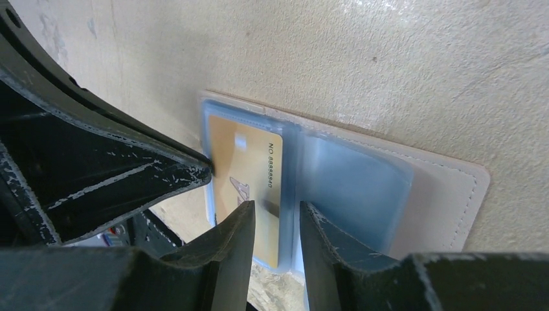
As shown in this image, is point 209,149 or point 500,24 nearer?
point 500,24

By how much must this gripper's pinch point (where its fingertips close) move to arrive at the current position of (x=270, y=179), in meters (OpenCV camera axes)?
(-0.003, -0.015, 0.000)

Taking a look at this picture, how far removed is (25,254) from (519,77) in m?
0.117

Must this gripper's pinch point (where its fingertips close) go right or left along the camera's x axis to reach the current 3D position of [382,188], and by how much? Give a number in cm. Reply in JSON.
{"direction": "right", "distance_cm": 4.6}

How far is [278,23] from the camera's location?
129mm

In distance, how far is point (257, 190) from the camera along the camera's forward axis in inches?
6.21

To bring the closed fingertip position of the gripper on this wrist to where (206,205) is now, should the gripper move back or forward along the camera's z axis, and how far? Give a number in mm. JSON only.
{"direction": "forward", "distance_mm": 68}

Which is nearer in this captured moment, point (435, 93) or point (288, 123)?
point (435, 93)

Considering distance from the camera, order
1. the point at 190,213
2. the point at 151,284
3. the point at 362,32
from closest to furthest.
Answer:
the point at 151,284, the point at 362,32, the point at 190,213

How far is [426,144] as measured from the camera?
105 mm

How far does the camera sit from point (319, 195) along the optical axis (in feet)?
0.470

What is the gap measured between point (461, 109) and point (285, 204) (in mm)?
92

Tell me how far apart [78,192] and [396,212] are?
142 mm

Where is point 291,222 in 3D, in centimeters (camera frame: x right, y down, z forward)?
(0.6, 3.6, 15.9)

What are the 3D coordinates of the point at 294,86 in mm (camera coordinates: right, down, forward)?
(7, -35, 134)

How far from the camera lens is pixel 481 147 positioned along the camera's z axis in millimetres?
93

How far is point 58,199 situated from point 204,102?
9.2cm

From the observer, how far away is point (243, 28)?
14.3 cm

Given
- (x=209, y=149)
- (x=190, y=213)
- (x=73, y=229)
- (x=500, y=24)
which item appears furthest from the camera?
(x=190, y=213)

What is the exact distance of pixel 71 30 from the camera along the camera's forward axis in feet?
0.975

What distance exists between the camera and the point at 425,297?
0.097ft

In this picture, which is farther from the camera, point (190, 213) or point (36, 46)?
point (190, 213)

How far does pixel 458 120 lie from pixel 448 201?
0.031 meters

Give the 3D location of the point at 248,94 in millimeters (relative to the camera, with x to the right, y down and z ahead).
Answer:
(-17, -36, 156)

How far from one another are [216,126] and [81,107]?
66mm

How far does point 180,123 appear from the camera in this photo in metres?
0.212

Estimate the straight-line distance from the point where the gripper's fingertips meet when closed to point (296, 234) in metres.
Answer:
0.025
